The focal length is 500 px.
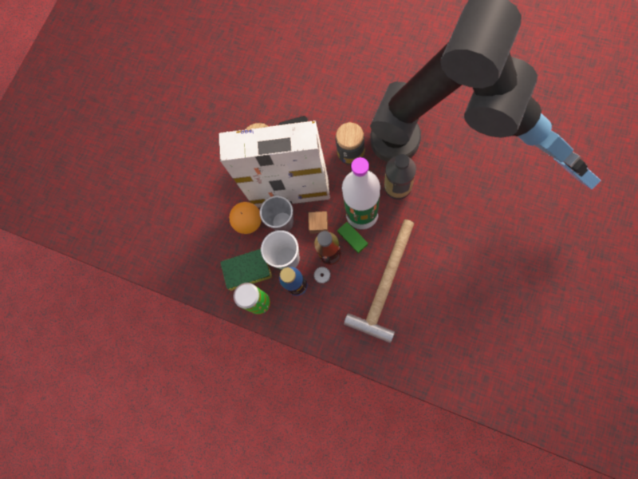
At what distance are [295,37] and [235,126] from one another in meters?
0.293

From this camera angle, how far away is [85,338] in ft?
6.527

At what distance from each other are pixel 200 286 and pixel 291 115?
482 mm

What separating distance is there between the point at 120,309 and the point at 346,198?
135.6 centimetres

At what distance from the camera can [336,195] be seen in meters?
1.212

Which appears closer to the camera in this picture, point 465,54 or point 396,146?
point 465,54

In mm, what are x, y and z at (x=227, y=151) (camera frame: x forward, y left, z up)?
(942, 171, 165)

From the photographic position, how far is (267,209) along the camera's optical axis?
45.60 inches

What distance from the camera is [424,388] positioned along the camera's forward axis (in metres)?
1.088

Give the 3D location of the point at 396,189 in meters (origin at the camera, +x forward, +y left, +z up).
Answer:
(1.129, -0.175, 0.112)

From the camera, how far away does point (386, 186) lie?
1161 mm

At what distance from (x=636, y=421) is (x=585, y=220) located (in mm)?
432

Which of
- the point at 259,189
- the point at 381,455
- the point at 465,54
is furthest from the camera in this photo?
the point at 381,455

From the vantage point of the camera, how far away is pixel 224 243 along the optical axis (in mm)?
1210

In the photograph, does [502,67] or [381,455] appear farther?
[381,455]

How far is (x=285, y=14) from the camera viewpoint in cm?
134.8

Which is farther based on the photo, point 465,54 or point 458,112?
point 458,112

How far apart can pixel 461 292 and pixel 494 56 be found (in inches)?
22.01

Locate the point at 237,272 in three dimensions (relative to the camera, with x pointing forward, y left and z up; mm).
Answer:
(1160, 189, -76)

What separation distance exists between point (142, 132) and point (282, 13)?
489 millimetres

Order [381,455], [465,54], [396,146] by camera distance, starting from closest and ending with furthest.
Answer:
[465,54] → [396,146] → [381,455]

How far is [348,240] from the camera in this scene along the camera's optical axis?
1165 millimetres

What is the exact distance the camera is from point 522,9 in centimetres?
128.4
